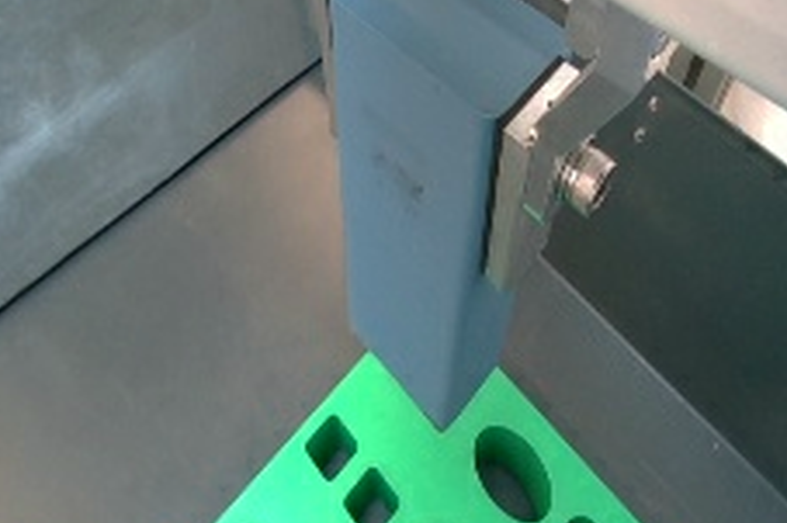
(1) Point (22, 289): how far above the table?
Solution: about 0 millimeters
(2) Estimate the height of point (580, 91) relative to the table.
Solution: about 315 millimeters
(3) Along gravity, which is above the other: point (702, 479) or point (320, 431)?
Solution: point (320, 431)
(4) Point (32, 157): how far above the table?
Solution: about 55 millimeters
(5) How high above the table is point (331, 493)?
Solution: about 49 millimeters
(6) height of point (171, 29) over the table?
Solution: about 68 millimeters
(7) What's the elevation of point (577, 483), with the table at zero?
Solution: about 49 millimeters
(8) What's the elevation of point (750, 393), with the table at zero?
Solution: about 45 millimeters
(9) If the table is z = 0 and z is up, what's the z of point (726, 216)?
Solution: about 130 millimeters
